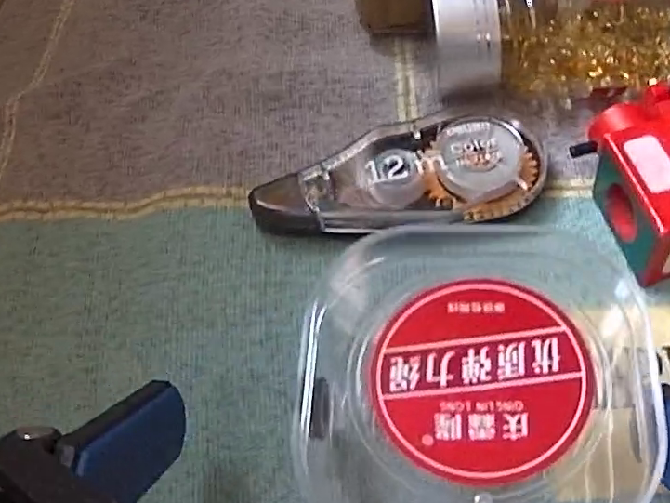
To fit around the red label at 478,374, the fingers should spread 1.7 inches.
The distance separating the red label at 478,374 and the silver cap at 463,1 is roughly 4.6 inches.
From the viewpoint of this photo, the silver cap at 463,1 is 7.8 inches away.
